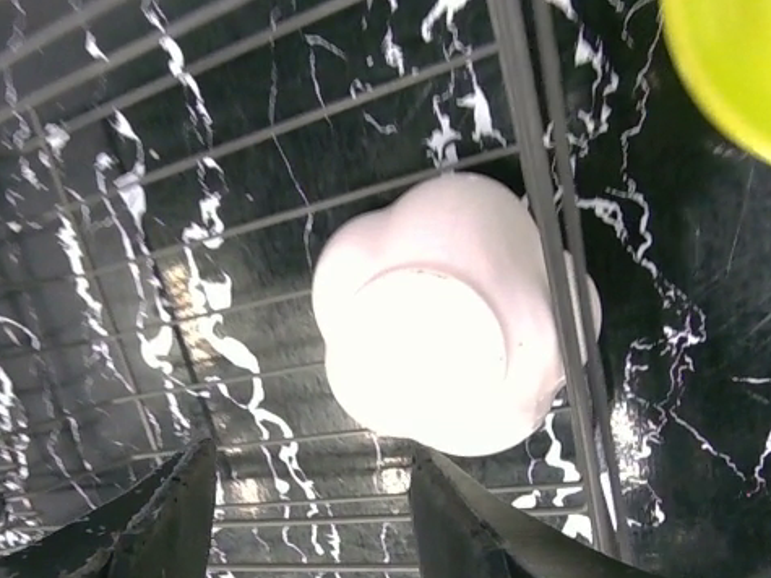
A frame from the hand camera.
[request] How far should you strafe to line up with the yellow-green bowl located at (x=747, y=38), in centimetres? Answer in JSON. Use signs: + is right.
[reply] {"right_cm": 11.0}
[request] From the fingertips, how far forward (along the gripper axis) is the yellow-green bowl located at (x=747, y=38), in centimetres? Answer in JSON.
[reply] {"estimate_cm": 8.3}
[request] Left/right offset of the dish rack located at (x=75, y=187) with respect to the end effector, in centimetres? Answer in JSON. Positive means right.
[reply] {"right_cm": -11.2}
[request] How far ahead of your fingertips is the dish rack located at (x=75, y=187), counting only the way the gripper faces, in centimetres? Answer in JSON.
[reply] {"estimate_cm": 18.3}
